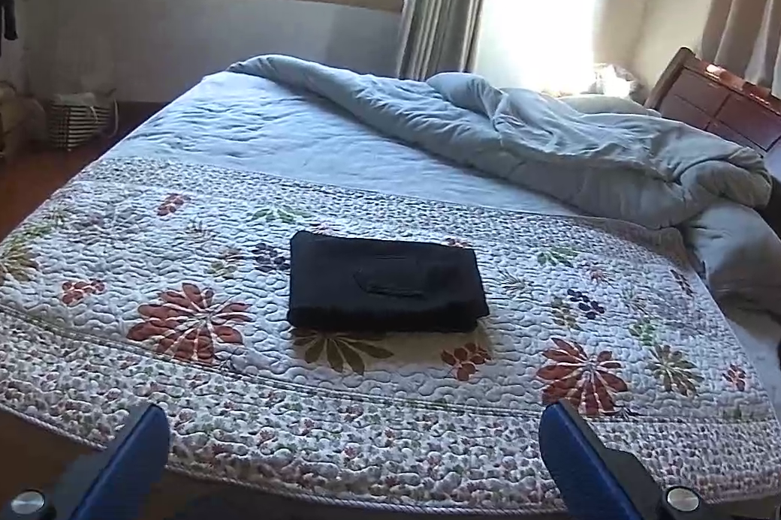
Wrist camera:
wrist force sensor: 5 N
Operator: Please estimate the real-world length of the pants seen at (386, 292), taking its longest visible dimension. (Unit: inches)
Robot: The real-world length of the pants seen at (386, 292) comes to approximately 12.0 in.
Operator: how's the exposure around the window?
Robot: It's blown out to white there, while the rest of the room is fairly dim.
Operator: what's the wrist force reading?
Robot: The wrist force sensor reads 5 N.
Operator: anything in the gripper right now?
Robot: No, the jaws are open and empty.
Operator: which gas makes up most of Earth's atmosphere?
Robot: Nitrogen
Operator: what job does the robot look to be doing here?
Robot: It looks like a laundry task, either folding a dark garment or handling one that's already folded.
